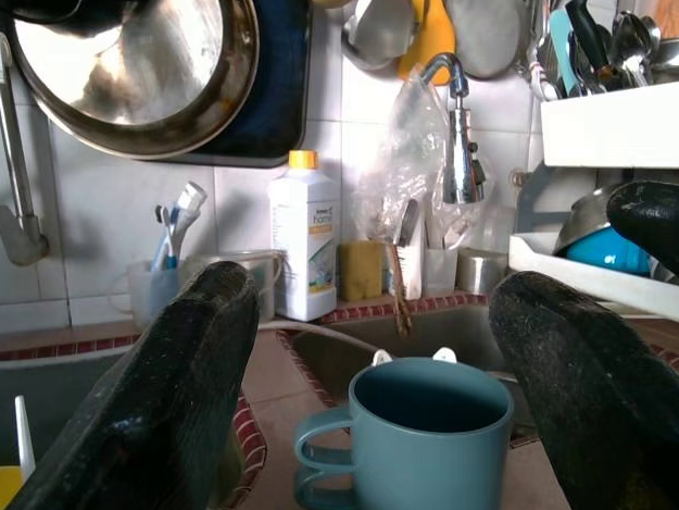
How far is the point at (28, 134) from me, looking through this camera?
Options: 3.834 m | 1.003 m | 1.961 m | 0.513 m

0.513 m

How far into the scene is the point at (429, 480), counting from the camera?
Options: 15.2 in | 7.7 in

7.7 in

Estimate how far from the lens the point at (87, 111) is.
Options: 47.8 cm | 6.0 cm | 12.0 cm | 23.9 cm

47.8 cm

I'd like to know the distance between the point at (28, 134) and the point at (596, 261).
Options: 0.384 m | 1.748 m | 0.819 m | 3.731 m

0.819 m

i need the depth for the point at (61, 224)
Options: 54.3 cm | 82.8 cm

54.3 cm

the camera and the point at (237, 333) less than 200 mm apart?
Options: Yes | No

Yes

